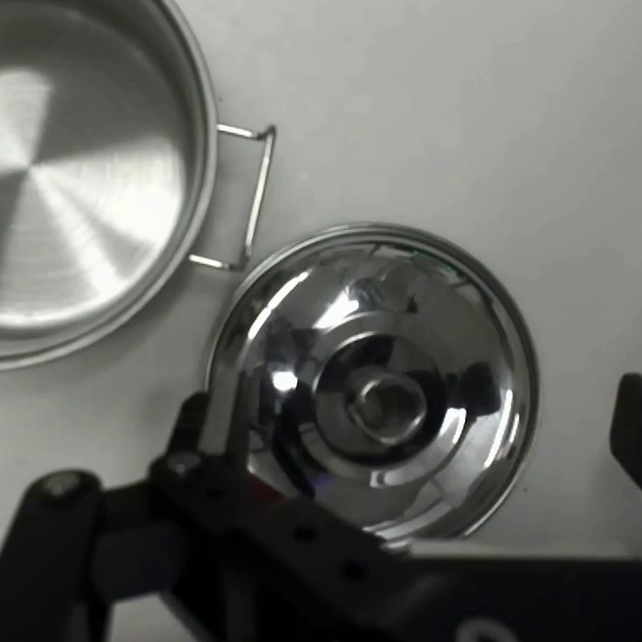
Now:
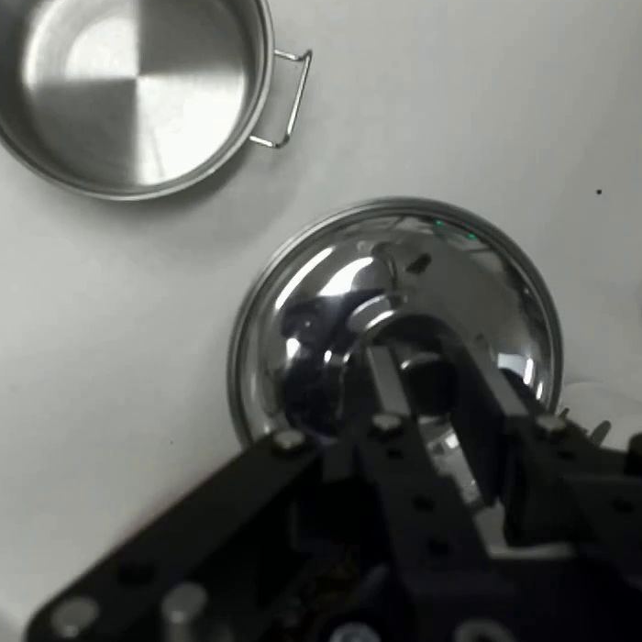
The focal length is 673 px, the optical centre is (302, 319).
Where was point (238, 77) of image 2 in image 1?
[173, 151]
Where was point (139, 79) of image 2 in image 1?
[34, 168]
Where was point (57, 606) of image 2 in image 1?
on the gripper
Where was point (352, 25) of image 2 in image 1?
[333, 72]
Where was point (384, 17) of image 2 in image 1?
[377, 59]
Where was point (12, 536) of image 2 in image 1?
out of view
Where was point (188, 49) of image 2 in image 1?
[100, 122]
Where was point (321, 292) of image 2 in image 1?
hidden
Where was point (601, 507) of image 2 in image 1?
on the gripper
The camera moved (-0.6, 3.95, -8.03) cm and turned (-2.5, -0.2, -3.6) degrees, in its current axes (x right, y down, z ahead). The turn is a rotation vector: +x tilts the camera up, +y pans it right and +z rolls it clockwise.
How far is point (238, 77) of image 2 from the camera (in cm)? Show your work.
In image 1: (173, 151)
Lens distortion: small
Corrected for the turn = (173, 151) rotated by (2.5, 0.2, 3.6) degrees = (186, 112)
Parallax in x = 186 − 238 = -52 px
Pixels from centre = 186 − 302 = -116 px
Depth = (focal length × move right − pixels from centre × move ahead) / parallax = (673 × (-0.6) − (-116) × (-8.03)) / (-52) = (-403.8 − 931.48) / (-52) = -1335.28 / (-52) = 25.7 cm
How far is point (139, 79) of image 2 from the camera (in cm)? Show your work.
In image 1: (34, 168)
Lens distortion: small
Corrected for the turn = (34, 168) rotated by (2.5, 0.2, 3.6) degrees = (45, 120)
Parallax in x = 45 − 139 = -94 px
Pixels from centre = 45 − 302 = -257 px
Depth = (focal length × move right − pixels from centre × move ahead) / parallax = (673 × (-0.6) − (-257) × (-8.03)) / (-94) = (-403.8 − 2063.71) / (-94) = -2467.51 / (-94) = 26.3 cm
